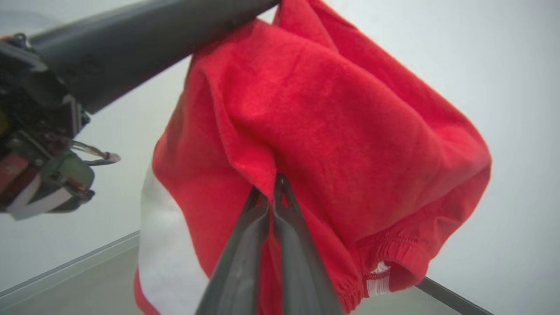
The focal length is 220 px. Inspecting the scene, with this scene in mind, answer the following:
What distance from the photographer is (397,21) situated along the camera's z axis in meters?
0.404

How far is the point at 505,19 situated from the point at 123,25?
1.631 feet

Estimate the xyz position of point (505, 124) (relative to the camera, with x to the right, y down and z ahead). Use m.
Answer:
(0.388, -0.085, 0.343)

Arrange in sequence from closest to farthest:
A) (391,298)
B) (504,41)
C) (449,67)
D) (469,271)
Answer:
(504,41) < (449,67) < (469,271) < (391,298)

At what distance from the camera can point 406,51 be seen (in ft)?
1.361

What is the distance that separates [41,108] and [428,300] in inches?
30.27

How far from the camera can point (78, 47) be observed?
0.198 feet

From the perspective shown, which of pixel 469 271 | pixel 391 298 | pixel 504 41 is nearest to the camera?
pixel 504 41

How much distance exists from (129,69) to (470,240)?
2.034ft

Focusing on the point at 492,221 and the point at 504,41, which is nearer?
the point at 504,41

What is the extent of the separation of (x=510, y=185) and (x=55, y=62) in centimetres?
57.6

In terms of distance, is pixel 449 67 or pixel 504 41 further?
pixel 449 67

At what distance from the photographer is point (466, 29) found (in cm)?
33.6

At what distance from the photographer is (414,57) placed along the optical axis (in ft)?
1.339

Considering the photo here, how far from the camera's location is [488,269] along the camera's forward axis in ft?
1.409

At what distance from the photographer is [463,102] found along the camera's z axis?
1.235ft

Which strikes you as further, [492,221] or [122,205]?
[122,205]

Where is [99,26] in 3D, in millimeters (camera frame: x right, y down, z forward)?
(-55, -46, 62)

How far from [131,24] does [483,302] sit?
73.2cm

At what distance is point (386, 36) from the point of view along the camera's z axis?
1.414 feet

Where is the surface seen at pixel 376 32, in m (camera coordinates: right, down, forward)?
(0.206, -0.299, 0.441)

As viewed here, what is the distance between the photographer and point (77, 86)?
2.55 inches

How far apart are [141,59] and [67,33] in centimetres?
2.1
